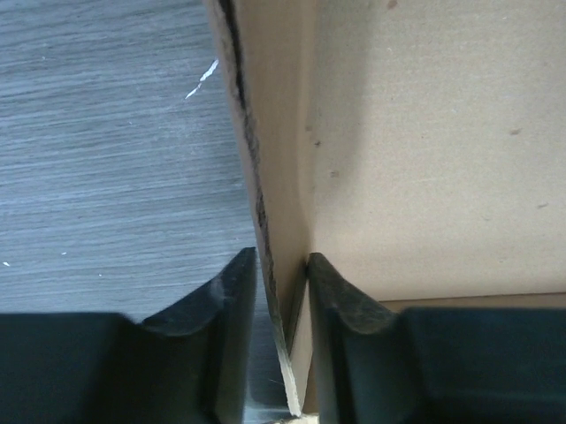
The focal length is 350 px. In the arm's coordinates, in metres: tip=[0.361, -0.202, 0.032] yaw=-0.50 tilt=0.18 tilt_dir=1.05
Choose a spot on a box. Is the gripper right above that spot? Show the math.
Box: at (400, 124)
Spot straight below the gripper: (278, 252)
Gap right in the picture ≈ 0.044 m
Gap up in the picture ≈ 0.054 m
Picture right, in the arm's axes = (cos(yaw), sin(yaw)) = (cos(-0.50), sin(-0.50)) = (0.878, -0.479)
Picture up, in the arm's axes = (-sin(yaw), cos(yaw)) = (0.479, 0.878)
Move = gap right × picture right + gap up × picture up = 0.044 × (0.878, -0.479) + 0.054 × (0.479, 0.878) = (0.064, 0.026) m
Goal = tip + move = (0.361, -0.202) + (0.064, 0.026) = (0.425, -0.176) m
Length of the move = √(0.064² + 0.026²) = 0.069 m
Lined up (within 0.02 m)? 0.069 ≥ 0.02, so no
